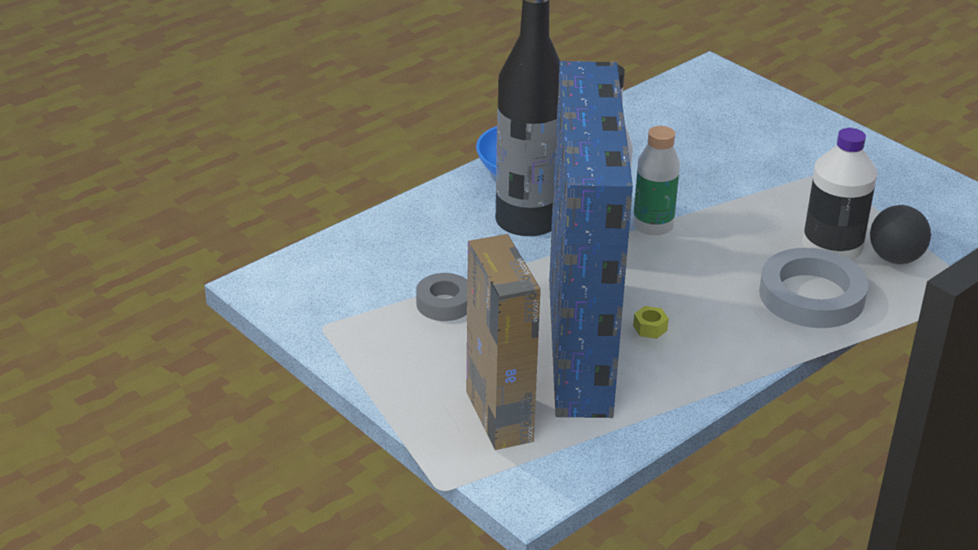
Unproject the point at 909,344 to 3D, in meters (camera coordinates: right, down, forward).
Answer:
(0.797, 0.132, 3.009)

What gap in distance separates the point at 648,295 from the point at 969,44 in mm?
2549

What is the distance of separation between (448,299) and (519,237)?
16.6 cm

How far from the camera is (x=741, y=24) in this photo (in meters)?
4.06

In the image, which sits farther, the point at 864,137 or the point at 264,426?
the point at 264,426

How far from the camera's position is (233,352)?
9.703 ft

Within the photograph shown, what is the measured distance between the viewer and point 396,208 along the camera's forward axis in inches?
73.40

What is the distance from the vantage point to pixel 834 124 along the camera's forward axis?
2.04m

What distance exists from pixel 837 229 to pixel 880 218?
0.163 feet

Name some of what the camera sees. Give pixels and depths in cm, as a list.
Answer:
- ball (900,234): 174.7 cm

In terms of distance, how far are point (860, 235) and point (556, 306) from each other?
1.347 ft

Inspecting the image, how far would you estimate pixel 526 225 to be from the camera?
1.81 meters

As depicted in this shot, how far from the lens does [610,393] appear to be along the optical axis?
1552 mm

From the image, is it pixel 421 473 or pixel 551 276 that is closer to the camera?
pixel 421 473

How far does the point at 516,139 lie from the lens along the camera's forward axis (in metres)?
1.75

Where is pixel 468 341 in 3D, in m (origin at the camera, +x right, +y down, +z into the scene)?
(-0.020, 0.065, 1.552)

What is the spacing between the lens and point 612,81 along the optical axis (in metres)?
1.56

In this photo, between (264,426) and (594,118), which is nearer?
(594,118)
